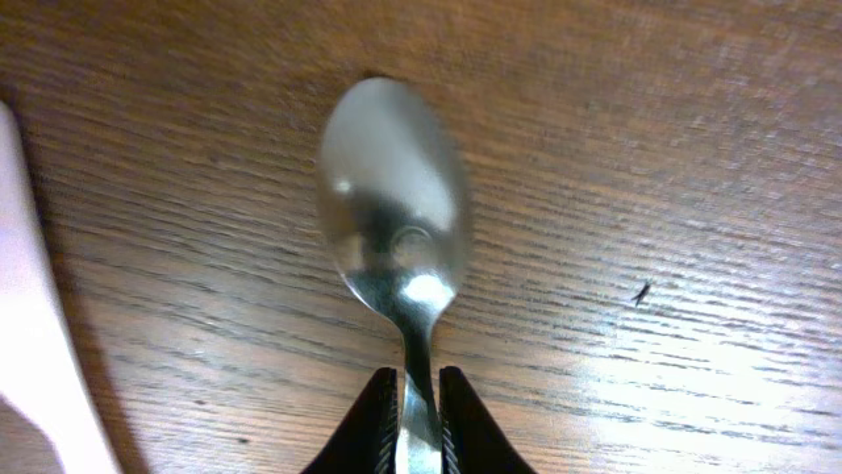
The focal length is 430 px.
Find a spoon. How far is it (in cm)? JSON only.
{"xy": [392, 183], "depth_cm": 8.2}
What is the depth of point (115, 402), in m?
0.109
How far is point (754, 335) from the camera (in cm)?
9.8
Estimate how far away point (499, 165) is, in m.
0.083
